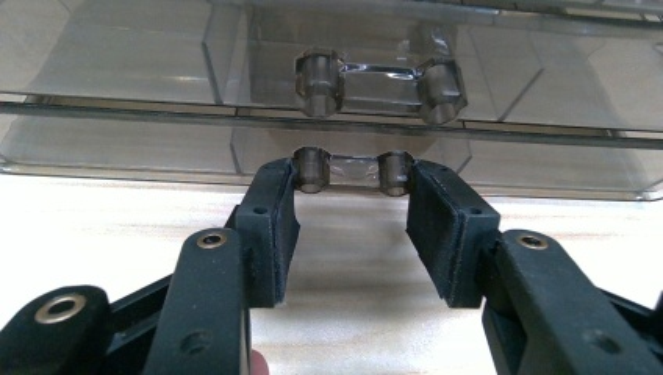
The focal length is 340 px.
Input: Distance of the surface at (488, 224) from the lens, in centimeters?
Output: 7.3
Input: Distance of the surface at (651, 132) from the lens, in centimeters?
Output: 9.1
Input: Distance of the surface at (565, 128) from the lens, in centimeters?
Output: 9.0
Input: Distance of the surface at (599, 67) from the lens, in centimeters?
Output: 7.1
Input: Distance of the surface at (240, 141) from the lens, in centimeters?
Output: 8.6
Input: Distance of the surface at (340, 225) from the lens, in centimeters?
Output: 11.3
